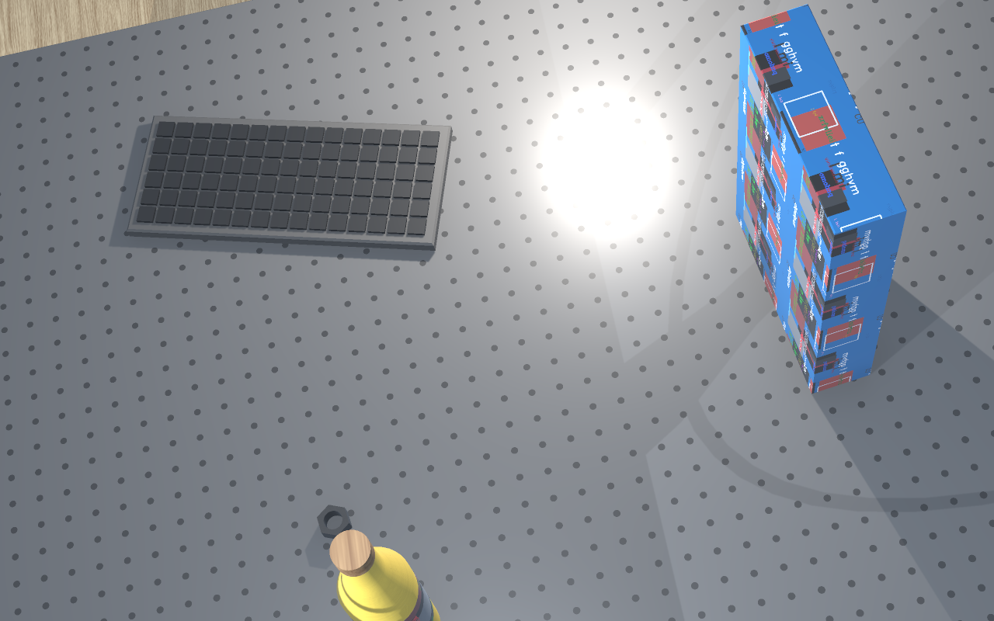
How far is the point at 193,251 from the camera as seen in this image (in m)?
1.54

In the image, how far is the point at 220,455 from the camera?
1447 mm

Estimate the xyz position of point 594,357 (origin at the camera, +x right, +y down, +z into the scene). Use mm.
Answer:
(87, 42, 1442)

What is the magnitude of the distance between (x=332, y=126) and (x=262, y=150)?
0.07 meters

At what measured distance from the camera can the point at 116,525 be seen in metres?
1.43

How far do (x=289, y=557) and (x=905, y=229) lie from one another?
0.62 metres

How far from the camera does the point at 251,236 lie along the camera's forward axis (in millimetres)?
1524

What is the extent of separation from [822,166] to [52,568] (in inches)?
29.82

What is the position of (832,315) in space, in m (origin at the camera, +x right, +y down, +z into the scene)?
(0.263, 0.004, 1.260)

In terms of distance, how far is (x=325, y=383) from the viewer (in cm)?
146.4

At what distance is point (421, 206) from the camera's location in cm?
151.0

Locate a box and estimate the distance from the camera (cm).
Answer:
(814, 198), 115.7 cm

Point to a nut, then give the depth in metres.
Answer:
(328, 515), 1.402 metres

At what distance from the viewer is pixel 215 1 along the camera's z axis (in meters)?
2.75

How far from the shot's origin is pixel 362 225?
1509 millimetres

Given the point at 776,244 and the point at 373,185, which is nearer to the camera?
the point at 776,244

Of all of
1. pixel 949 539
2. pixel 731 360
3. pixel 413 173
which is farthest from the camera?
pixel 413 173

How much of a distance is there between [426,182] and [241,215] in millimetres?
179

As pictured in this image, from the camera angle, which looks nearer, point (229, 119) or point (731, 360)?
point (731, 360)
